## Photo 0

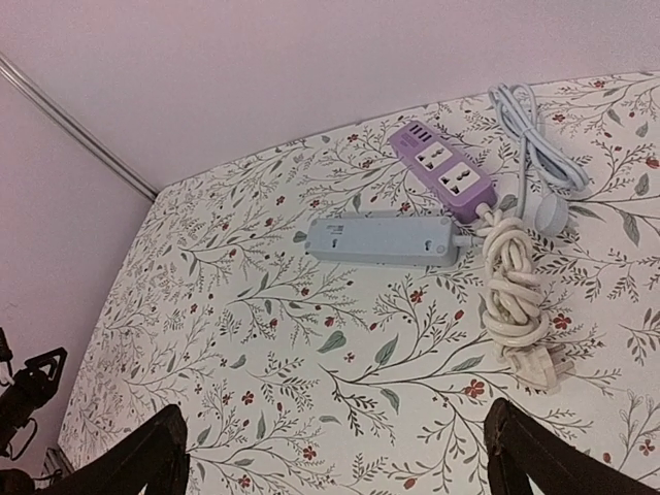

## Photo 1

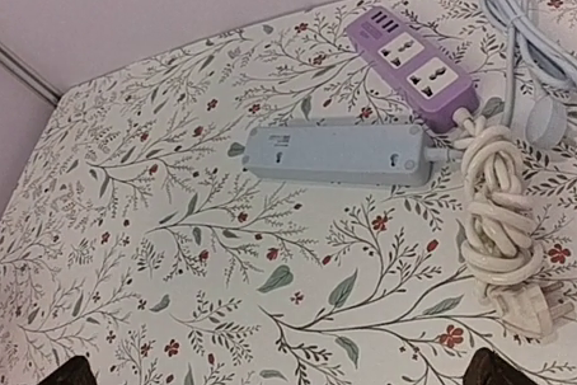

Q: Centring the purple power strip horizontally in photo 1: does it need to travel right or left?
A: left
